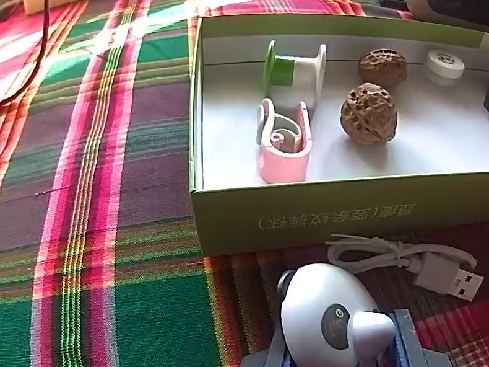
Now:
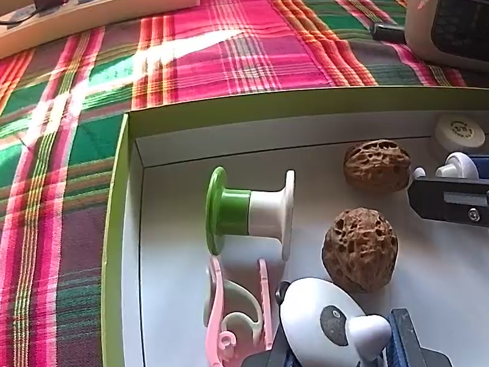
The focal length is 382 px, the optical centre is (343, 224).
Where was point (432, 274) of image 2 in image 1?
[424, 137]
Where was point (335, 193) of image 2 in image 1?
[352, 83]
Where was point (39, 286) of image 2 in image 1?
[109, 132]
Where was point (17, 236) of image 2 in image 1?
[90, 105]
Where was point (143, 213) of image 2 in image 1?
[204, 88]
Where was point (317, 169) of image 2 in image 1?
[338, 71]
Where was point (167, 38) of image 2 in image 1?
out of view
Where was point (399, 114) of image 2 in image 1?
[400, 41]
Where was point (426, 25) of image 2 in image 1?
out of view
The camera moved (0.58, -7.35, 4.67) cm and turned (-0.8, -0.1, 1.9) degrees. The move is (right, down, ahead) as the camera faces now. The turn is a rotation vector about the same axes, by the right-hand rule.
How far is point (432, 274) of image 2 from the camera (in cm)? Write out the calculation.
Match in image 1: (424, 137)
Lens distortion: small
Corrected for the turn = (424, 137) rotated by (0.8, 0.1, -1.9) degrees = (422, 129)
Disparity in y = 129 − 274 = -145 px
Pixels from centre = 129 − 224 = -95 px
Depth = (focal length × move down − pixels from centre × move ahead) / disparity = (382 × (-7.35) − (-95) × 4.67) / (-145) = (-2807.7 − (-443.65)) / (-145) = -2364.05 / (-145) = 16.3 cm
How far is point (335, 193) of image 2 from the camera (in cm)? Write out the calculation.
Match in image 1: (352, 83)
Lens distortion: too large to triangulate
Estimated depth ≈ 17.6 cm
